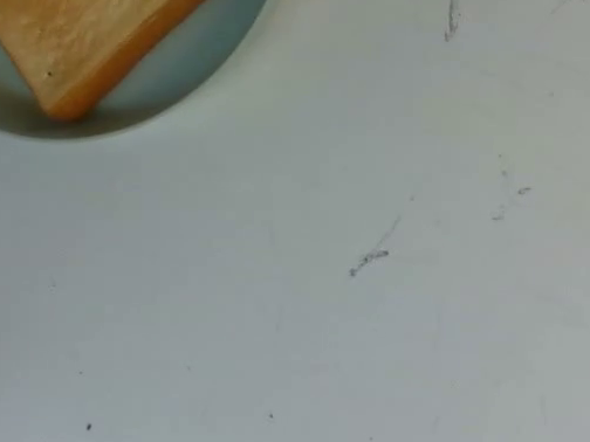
From the lens, the point at (198, 146) is about 42.0 centimeters away.
The camera sees the point at (304, 29) at a depth of 40.4 centimeters.
The actual distance between the point at (198, 146) and the point at (338, 232) is close to 6.6 centimeters.
The distance from the camera to the point at (430, 170) is 38.3 centimeters.
